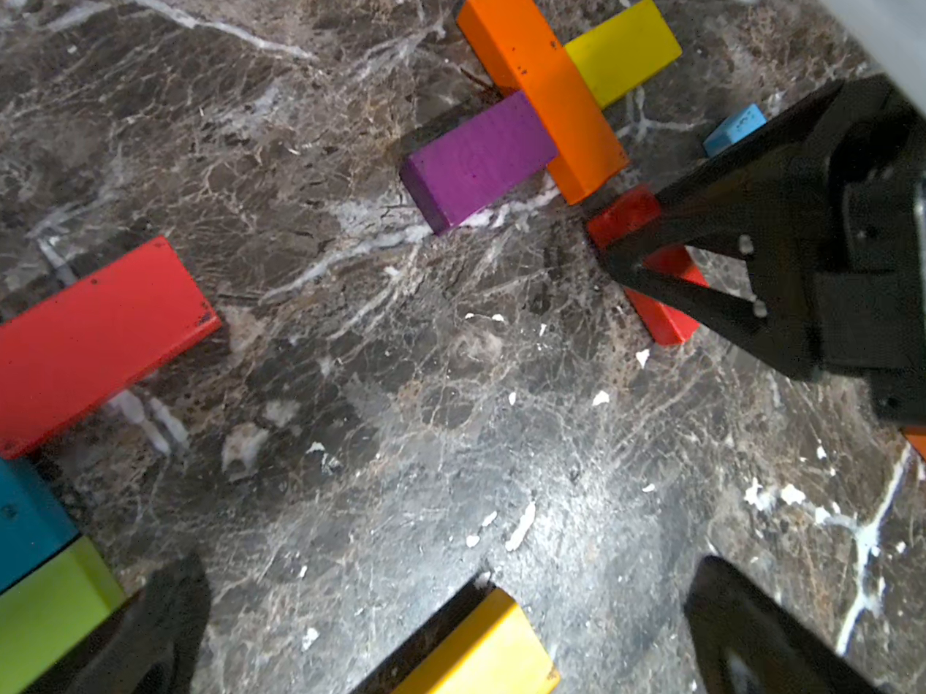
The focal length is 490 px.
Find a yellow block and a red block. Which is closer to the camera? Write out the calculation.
Yellow block: pixel (628, 47), depth ≈ 22.0 cm
Red block: pixel (43, 370), depth ≈ 13.0 cm
Compare the depths: 13.0 < 22.0
Closer to the camera: red block
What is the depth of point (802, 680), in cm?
6.6
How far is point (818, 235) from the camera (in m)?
0.128
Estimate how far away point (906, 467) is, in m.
0.258
